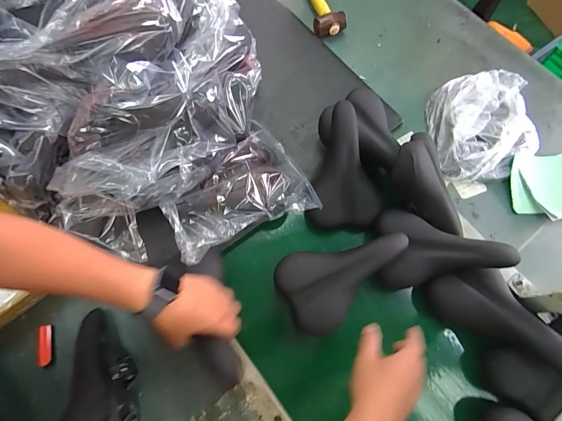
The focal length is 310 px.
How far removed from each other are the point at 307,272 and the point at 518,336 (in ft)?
1.30

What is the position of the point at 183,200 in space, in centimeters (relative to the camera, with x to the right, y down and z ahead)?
(-17.8, -1.9, 57.2)

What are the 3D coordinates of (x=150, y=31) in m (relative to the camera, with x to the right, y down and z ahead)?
(-0.205, -0.281, 0.491)

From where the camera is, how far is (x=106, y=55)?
491mm

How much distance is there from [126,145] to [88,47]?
15.5cm

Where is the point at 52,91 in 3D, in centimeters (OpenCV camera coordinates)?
(-38.5, -20.1, 52.7)

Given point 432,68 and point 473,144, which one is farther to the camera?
point 432,68

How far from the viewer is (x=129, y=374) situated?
0.56 meters

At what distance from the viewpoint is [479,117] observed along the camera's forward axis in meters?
0.71

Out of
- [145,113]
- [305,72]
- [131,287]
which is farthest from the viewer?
[305,72]

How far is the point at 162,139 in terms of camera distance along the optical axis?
546 mm

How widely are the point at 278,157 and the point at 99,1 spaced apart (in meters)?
0.41

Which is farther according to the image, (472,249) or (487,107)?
(487,107)

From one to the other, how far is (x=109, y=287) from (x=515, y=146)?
877mm

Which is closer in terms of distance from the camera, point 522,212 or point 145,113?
point 145,113

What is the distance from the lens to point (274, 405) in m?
0.58

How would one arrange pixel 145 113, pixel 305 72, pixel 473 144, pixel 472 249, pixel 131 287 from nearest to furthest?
pixel 131 287 → pixel 145 113 → pixel 472 249 → pixel 473 144 → pixel 305 72

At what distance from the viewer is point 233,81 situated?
26.05 inches

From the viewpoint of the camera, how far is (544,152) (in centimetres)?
74.9

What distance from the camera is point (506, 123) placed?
73.0 centimetres

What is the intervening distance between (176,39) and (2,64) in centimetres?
25.9

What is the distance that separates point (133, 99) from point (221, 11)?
24.3cm

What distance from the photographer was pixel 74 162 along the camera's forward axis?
0.51 metres
